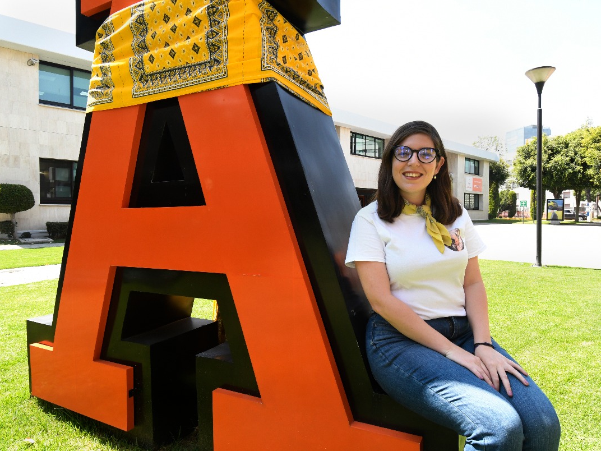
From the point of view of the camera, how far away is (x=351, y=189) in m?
2.57

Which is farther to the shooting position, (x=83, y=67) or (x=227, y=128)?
(x=83, y=67)

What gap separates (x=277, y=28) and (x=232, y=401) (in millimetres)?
2015

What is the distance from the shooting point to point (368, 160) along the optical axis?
26.7 metres

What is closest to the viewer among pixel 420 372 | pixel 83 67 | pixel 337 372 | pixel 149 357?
pixel 420 372

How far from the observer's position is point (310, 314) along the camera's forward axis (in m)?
2.02

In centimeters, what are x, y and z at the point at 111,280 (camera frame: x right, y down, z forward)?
(-123, 36, 274)

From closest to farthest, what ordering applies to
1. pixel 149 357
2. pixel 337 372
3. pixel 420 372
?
pixel 420 372
pixel 337 372
pixel 149 357

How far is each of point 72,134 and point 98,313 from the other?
15640mm

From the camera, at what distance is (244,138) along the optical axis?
2224 mm

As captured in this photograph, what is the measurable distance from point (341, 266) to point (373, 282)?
0.27 meters

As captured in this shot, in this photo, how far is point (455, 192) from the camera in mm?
32055

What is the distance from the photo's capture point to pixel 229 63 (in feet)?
7.35

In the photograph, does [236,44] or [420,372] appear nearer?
[420,372]

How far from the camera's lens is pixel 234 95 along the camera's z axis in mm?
2259

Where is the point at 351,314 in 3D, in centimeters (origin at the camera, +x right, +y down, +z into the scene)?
(24, 43, 202)

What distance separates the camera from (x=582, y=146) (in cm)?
3382

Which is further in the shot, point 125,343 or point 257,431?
point 125,343

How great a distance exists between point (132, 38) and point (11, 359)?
3341 mm

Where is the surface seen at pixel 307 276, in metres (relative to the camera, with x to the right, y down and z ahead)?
(0.03, 0.25, 2.08)

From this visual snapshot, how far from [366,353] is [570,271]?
343 inches

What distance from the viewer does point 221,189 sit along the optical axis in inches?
90.2

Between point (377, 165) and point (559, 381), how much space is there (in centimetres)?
2416
